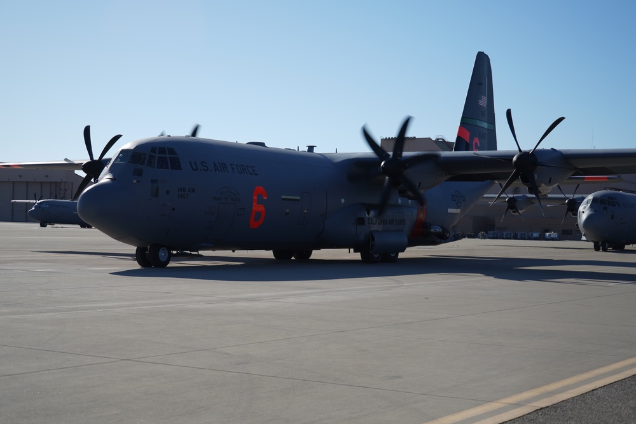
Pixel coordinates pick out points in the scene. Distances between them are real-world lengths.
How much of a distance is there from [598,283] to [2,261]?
19.5m

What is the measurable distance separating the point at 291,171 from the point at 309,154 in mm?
2825

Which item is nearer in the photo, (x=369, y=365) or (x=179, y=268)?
(x=369, y=365)

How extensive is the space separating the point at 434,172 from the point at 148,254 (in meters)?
12.5

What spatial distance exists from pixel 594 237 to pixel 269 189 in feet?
93.0

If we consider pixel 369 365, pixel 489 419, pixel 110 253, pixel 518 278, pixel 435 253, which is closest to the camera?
pixel 489 419

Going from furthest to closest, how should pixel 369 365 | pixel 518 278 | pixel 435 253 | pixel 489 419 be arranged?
pixel 435 253
pixel 518 278
pixel 369 365
pixel 489 419

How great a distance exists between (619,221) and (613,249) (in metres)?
6.30

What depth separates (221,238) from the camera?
2353 centimetres

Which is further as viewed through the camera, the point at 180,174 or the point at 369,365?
the point at 180,174

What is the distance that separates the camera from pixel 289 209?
2561 centimetres

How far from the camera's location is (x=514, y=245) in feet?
183

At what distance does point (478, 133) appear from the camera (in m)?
37.0

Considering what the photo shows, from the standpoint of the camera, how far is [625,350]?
866cm

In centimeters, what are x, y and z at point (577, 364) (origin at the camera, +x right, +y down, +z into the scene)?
(299, 176, 773)

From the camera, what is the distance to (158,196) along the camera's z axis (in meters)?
21.5

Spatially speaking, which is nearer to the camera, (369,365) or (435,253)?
(369,365)

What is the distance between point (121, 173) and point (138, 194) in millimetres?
930

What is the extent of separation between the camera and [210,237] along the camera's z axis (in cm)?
2323

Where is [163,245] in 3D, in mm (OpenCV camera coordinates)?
(-5153, 1100, 22344)

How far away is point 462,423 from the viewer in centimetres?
538

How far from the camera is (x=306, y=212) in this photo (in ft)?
86.7

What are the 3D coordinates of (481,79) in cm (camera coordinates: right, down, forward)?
(906, -734, 3728)
